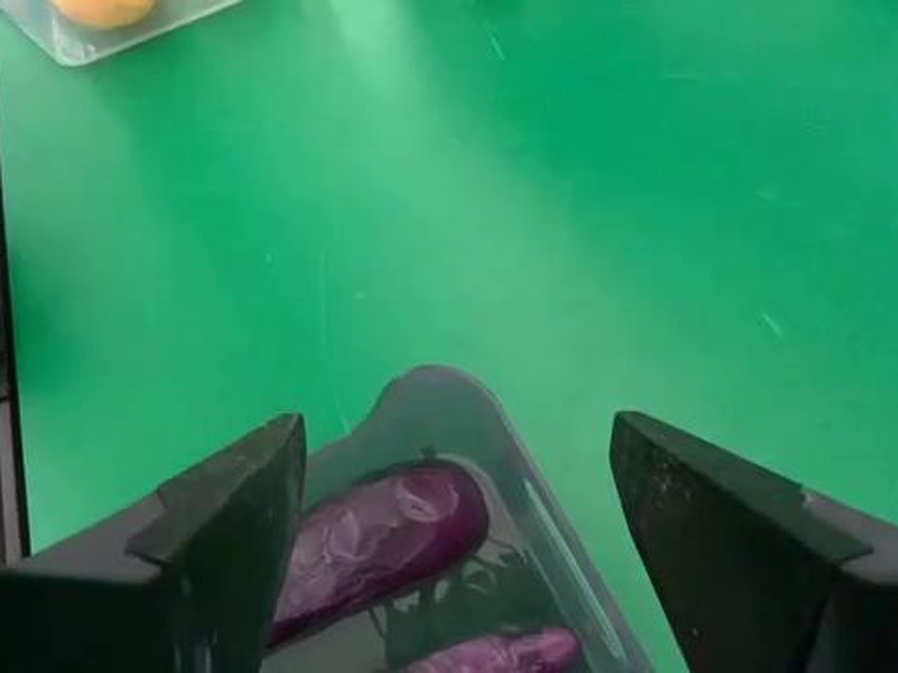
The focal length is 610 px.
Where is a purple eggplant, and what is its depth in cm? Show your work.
Location: (401, 526)
Edge pixels: (344, 492), (388, 596)
Size in pixels = √((388 - 344)² + (596 - 492)²) = 113 px
True size ≈ 4.1 cm
Depth = focal length · true size / size in pixels = 610 · 4.1 / 113 = 22.1 cm
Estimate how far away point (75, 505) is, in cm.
28.7
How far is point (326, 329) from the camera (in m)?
0.298
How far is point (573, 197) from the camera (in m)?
0.300
